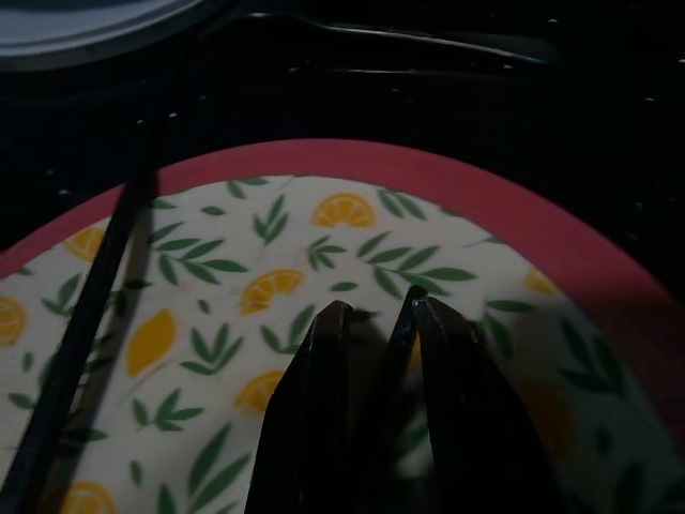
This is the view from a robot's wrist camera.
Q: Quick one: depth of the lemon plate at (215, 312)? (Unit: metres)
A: Roughly 0.127 metres.
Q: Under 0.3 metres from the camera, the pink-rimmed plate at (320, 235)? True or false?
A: True.
